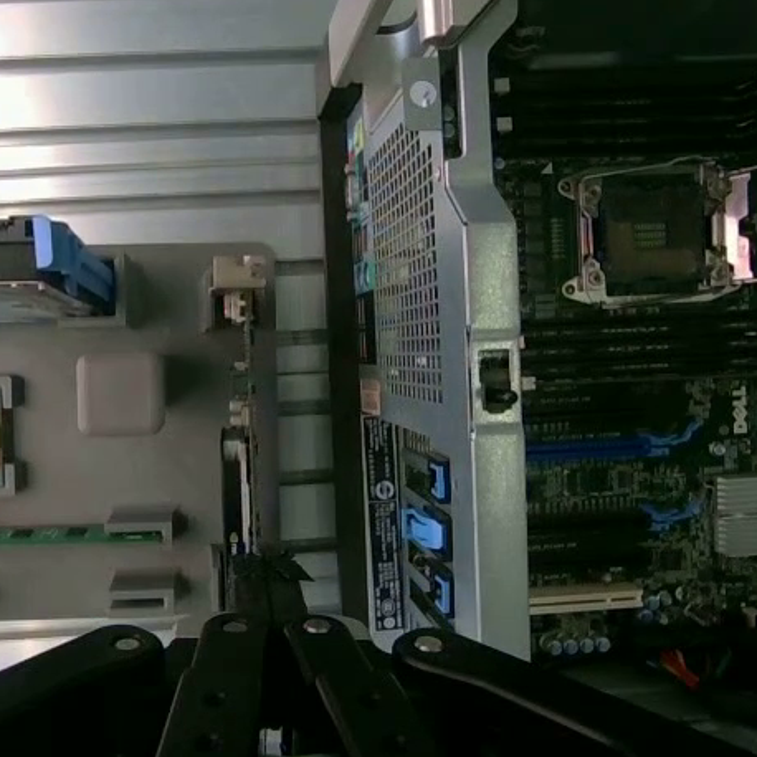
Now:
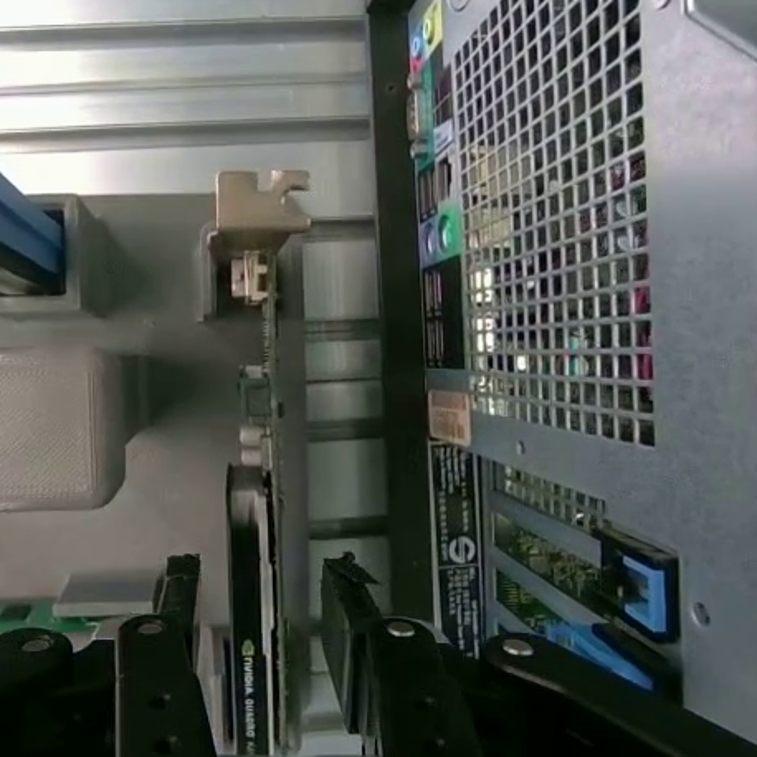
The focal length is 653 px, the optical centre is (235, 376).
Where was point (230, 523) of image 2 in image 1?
[223, 462]
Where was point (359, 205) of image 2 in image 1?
[314, 250]
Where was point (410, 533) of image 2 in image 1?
[349, 477]
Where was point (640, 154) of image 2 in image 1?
[434, 251]
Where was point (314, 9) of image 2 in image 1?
[283, 111]
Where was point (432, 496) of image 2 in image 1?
[363, 452]
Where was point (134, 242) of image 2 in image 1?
[157, 276]
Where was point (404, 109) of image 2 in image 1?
[342, 187]
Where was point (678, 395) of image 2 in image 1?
[447, 376]
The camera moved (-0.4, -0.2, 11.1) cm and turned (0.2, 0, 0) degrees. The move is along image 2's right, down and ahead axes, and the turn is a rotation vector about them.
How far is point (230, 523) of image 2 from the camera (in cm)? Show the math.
Match in image 1: (223, 462)
Lens distortion: small
Without the rotation = (223, 462) rotated by (-0.2, 0, 0) degrees = (223, 464)
Shift in y = 464 - 523 = -59 px
Pixels from centre = 464 - 376 = 88 px
Depth = (focal length × move down - pixels from centre × move ahead) / shift = (653 × (-0.2) - 88 × 11.1) / (-59) = (-130.6 - 976.8) / (-59) = -1107.4 / (-59) = 18.8 cm
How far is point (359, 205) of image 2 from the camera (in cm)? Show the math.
Match in image 1: (314, 250)
Lens distortion: small
Without the rotation = (314, 250) rotated by (-0.2, 0, 0) degrees = (314, 252)
Shift in y = 252 - 205 = 47 px
Pixels from centre = 252 - 376 = -124 px
Depth = (focal length × move down - pixels from centre × move ahead) / shift = (653 × (-0.2) - (-124) × 11.1) / 47 = (-130.6 - (-1376.4)) / 47 = 1245.8 / 47 = 26.5 cm
